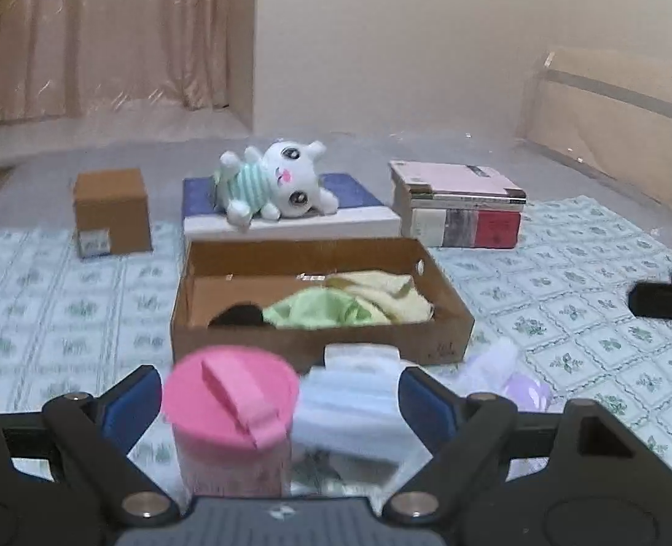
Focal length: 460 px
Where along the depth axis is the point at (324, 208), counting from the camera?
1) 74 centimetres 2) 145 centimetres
1
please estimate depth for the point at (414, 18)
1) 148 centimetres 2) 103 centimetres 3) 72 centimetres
1
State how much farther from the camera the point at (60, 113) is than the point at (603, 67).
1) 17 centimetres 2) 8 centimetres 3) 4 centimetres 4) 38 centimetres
4
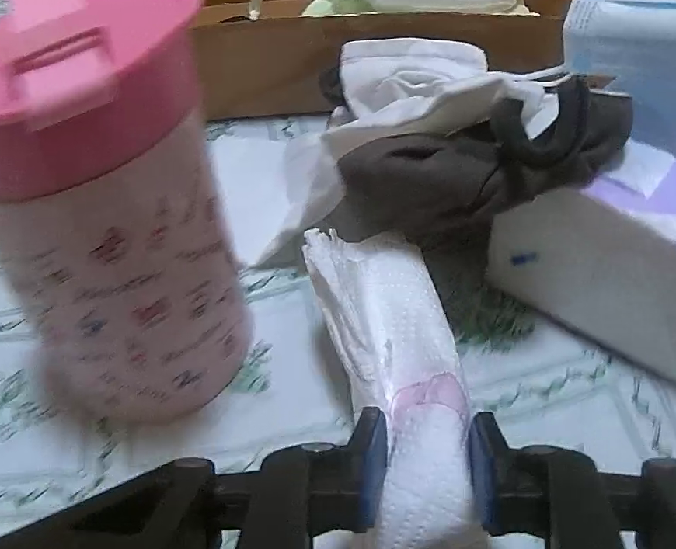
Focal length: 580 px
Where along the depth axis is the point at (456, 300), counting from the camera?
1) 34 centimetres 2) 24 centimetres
2
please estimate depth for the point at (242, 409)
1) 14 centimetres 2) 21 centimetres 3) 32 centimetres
2
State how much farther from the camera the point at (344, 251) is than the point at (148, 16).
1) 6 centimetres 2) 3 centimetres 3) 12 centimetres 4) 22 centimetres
1
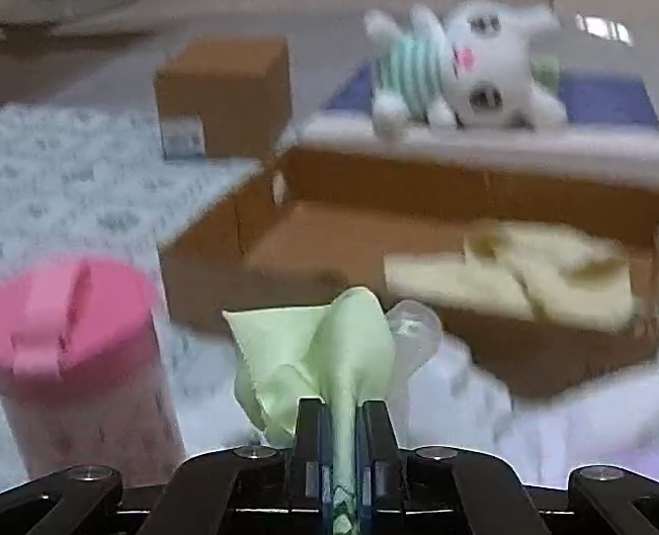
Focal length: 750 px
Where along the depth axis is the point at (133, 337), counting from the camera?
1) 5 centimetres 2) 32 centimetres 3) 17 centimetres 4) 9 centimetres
2
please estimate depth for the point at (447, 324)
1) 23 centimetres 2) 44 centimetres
2
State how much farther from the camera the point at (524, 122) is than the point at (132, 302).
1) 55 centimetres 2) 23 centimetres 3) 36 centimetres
3
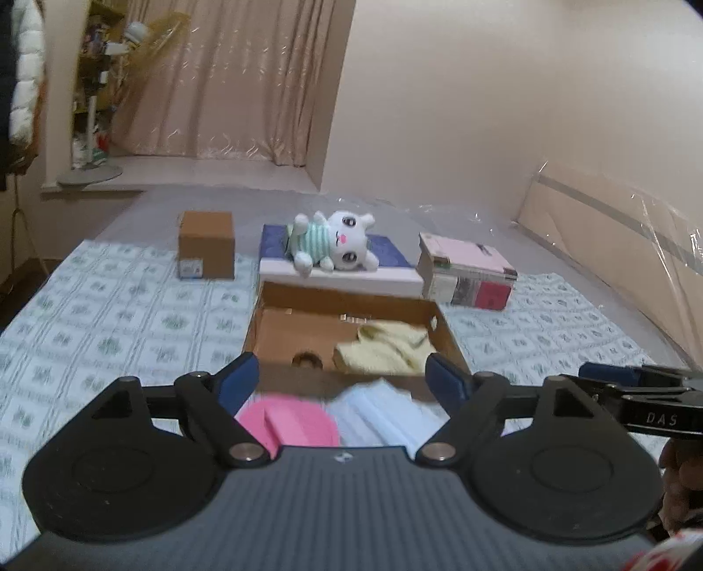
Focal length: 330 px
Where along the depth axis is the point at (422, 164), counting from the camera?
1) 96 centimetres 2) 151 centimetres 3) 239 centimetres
2
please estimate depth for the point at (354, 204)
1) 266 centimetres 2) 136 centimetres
2
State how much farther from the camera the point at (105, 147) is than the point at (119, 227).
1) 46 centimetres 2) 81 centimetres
2
